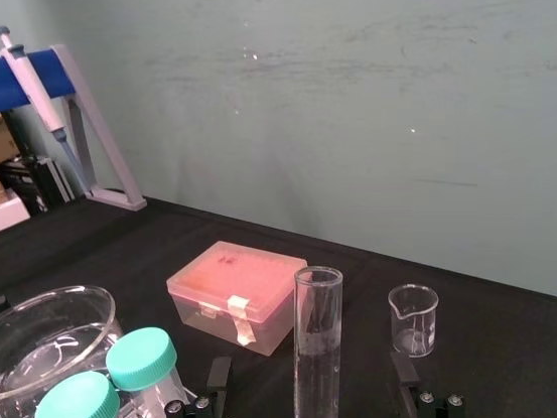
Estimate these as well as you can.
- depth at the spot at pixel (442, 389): 293mm
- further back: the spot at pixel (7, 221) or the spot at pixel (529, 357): The spot at pixel (7, 221)
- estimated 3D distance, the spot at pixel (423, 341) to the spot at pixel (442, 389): 39mm
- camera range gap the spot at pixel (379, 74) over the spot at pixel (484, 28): 120mm
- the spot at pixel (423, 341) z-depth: 318mm
